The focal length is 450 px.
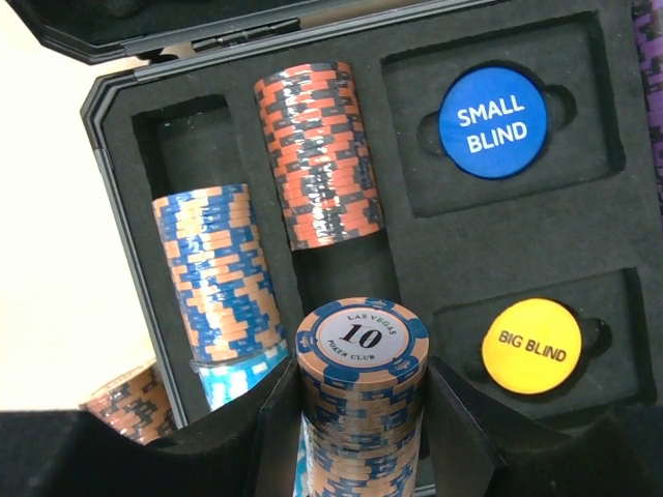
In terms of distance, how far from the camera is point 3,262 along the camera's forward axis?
0.254 metres

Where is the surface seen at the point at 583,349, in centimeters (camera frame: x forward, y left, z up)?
(20.7, -12.3, -4.9)

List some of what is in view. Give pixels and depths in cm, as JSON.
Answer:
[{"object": "yellow disc", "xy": [531, 345], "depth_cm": 20.6}, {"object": "open case", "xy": [116, 114], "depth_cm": 19.0}, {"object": "blue disc", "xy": [492, 122], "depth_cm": 19.5}]

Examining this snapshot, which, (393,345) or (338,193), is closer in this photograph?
(393,345)

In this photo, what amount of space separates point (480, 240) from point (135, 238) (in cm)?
14.4

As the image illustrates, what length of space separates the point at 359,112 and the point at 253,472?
14.5 cm

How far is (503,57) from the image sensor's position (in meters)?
0.187

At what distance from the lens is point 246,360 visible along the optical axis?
7.15 inches

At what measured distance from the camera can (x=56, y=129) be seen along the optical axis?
9.58 inches

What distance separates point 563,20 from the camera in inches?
6.95

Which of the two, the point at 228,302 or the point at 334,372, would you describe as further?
the point at 228,302

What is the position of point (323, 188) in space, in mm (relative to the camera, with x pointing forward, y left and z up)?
(169, 2, 22)

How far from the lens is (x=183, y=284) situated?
18.1 centimetres

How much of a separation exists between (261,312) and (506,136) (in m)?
0.131

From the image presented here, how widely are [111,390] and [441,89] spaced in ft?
0.678

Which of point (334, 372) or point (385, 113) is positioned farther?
point (385, 113)

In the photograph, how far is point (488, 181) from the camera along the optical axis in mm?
195

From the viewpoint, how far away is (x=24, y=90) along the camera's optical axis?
0.793 ft
